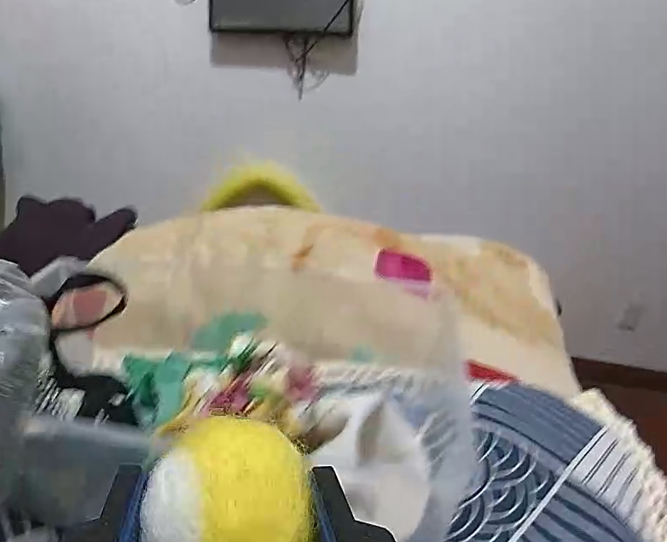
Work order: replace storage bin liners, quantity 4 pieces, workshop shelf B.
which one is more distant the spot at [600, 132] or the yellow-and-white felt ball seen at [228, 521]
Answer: The spot at [600, 132]
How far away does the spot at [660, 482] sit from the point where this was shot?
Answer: Approximately 0.25 m
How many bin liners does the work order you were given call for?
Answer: The work order calls for 4 pieces.
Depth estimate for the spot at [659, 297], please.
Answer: Approximately 1.59 m
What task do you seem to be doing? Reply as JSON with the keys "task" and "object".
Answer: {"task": "picking up or placing an item at a translucent container", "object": "fuzzy two-tone ball"}
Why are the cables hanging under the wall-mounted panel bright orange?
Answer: They aren't orange; they look dark.
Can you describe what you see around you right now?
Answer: I'm in a room with pale walls, looking over a translucent container with a jumble of colorful items in and around it. Beyond it is a surface covered with a cream and tan blanket, with a dark plush-looking object to the left and a yellow arched shape behind. A dark screen-like panel with dangling cables is mounted on the wall at the top.
